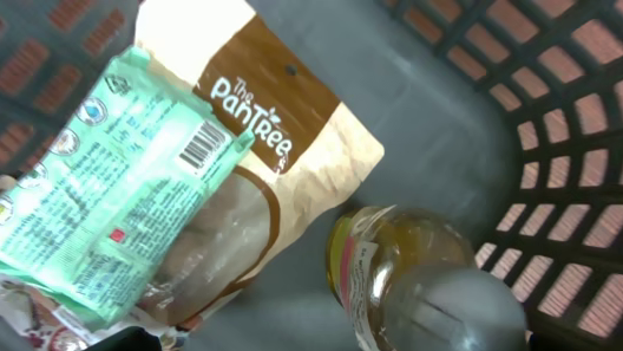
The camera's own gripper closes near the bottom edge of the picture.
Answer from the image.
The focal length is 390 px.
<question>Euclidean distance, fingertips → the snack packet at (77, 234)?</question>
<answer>Roughly 0.140 m</answer>
